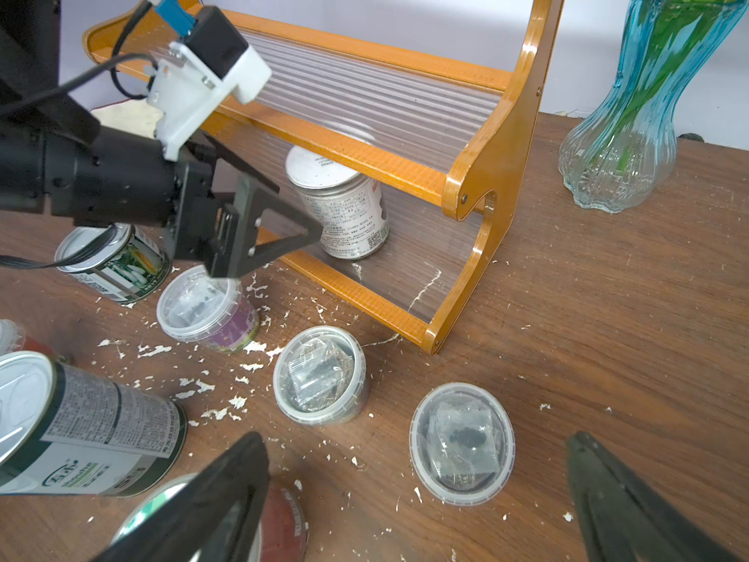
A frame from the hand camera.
how much further does the gripper need to advance to be level with the white-lidded jar at (x=337, y=403)
Report lengths in millimetres. Roughly is fine.
=> 99
Relative to the gripper, is the white-lidded jar at (x=337, y=403) on the left?
=> yes
I need to know whether the tin can at (x=60, y=432) is less than 590 millimetres from the hand's fingertips.
=> yes
